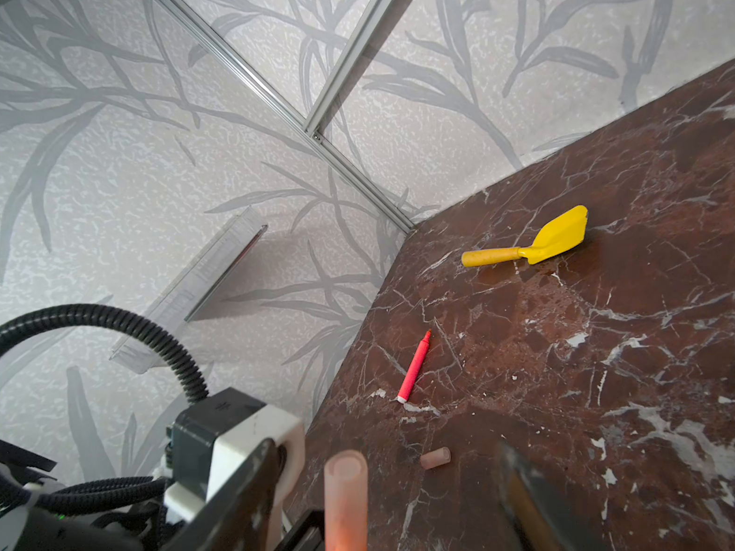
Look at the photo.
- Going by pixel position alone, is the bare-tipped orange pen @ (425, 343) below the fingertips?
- No.
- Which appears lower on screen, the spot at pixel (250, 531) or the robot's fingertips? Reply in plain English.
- In the camera image, the spot at pixel (250, 531) appears lower than the robot's fingertips.
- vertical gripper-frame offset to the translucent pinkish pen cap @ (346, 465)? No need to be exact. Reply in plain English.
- The TCP, moving up or down in the tool frame to center on the translucent pinkish pen cap @ (346, 465), needs to go 22mm down.
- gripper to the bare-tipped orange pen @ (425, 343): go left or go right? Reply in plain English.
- The lateral correction needed for the bare-tipped orange pen is to the right.
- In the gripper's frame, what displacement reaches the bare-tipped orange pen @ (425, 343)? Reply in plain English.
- In the gripper frame, the offset from the fingertips to the bare-tipped orange pen @ (425, 343) is 79mm right, 250mm down and 361mm forward.
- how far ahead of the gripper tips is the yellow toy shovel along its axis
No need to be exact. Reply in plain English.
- The remaining forward travel before the fingers are even with the yellow toy shovel is 338mm.
